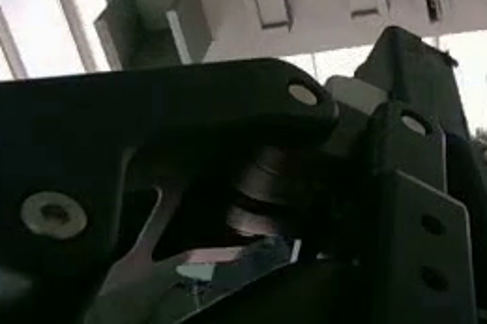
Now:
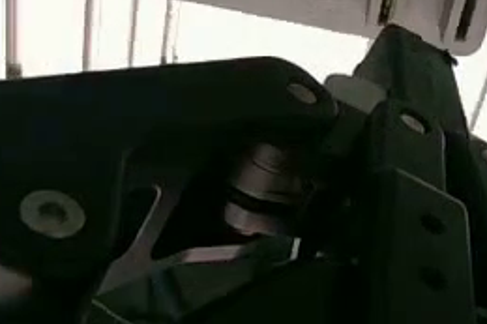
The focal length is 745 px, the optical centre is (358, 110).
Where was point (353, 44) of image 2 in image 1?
hidden
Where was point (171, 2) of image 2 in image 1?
hidden
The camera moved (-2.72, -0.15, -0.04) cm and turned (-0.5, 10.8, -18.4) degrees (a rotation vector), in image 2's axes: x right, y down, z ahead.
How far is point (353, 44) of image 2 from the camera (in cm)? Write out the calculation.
In image 1: hidden, so can't triangulate
Depth by eye: about 37.4 cm
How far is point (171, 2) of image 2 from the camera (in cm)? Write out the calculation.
In image 1: hidden, so can't triangulate
Depth by eye: about 36.6 cm
